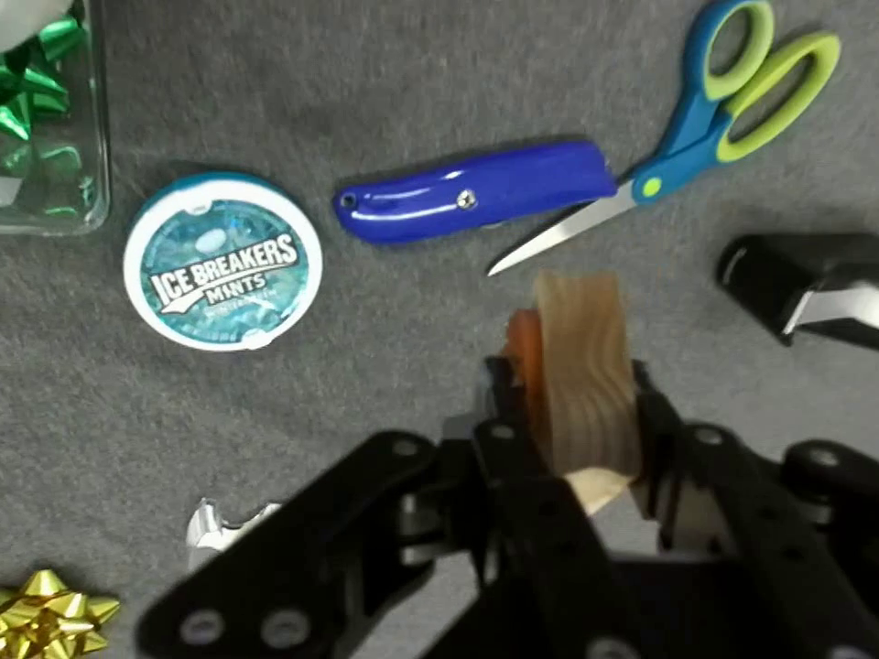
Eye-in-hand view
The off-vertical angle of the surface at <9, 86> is 46 deg.
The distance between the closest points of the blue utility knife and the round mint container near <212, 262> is 13 millimetres.
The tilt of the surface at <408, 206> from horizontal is 19 deg.
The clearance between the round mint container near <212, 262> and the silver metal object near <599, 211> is 92 millimetres.
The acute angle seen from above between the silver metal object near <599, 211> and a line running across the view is 25 deg.
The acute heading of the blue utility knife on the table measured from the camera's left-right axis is 4 deg.
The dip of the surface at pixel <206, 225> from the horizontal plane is 1 deg.
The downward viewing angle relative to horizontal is 51 deg.
